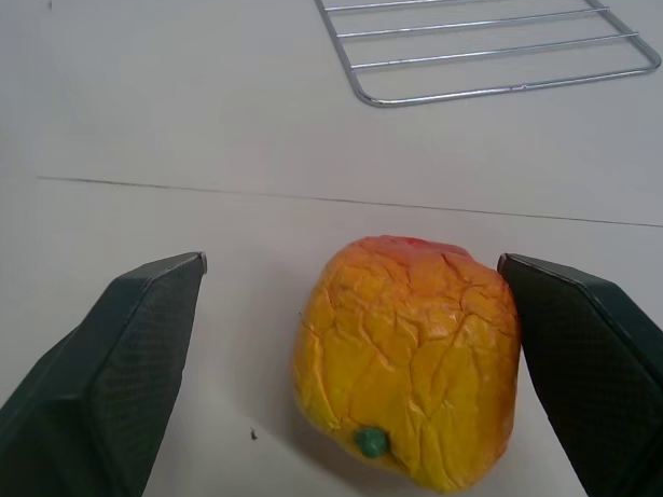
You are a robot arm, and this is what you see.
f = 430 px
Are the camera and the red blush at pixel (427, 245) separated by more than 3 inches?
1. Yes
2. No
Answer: 1
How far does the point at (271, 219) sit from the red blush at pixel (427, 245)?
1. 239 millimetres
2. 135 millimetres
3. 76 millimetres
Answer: 3
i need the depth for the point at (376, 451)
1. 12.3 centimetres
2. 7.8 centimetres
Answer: 2
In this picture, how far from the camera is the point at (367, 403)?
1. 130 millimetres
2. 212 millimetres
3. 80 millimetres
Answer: 3
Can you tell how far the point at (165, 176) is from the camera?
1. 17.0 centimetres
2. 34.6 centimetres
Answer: 1
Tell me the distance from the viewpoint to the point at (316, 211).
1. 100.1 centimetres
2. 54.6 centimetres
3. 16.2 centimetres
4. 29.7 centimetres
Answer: 3
